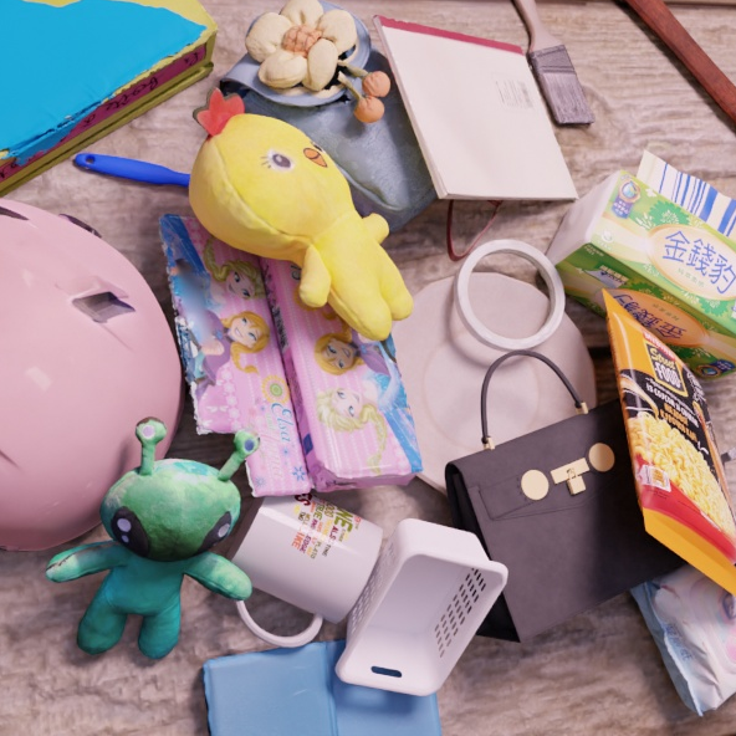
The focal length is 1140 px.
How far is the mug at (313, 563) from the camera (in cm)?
81.1
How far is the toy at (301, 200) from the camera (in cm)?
81.6
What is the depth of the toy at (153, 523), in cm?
75.1
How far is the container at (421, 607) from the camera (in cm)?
80.6
